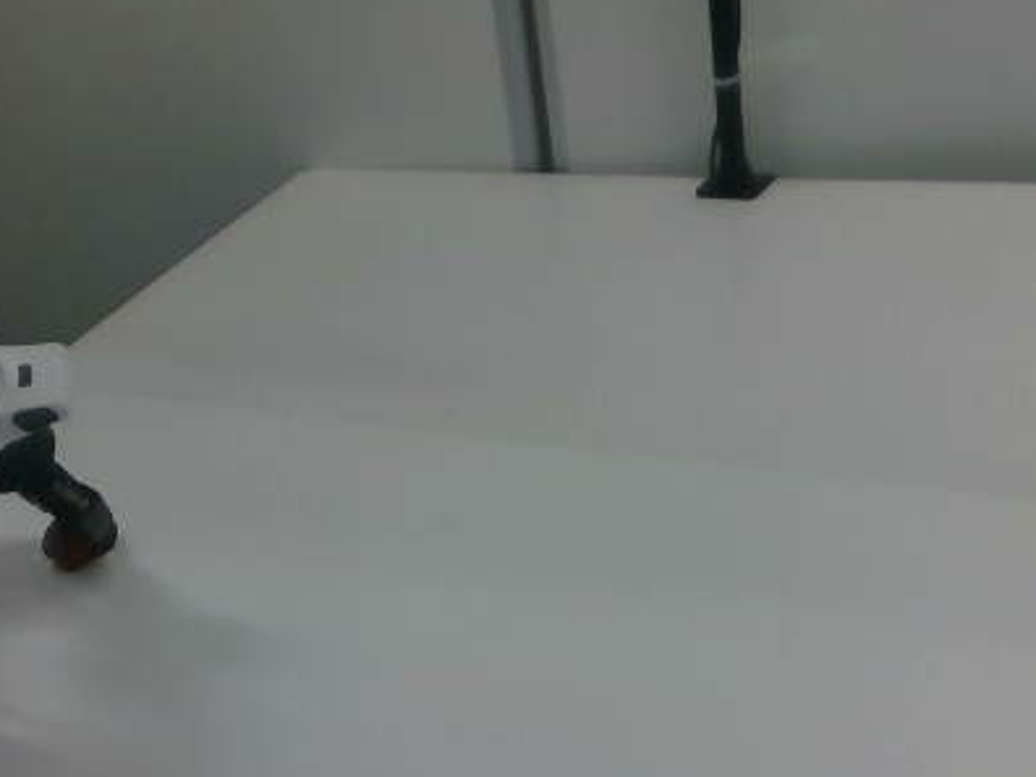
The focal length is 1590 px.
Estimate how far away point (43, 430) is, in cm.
128.3
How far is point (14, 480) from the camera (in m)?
1.274
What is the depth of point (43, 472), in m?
1.286
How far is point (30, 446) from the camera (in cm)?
126.7
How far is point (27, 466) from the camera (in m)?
1.273
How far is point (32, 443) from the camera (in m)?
1.269
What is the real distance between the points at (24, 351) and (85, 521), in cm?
15.3
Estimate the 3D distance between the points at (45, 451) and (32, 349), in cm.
8.9
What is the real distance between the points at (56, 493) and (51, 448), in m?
0.037
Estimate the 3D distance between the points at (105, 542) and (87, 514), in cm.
7.7
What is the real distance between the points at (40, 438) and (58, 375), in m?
0.074
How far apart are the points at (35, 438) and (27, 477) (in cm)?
3.3
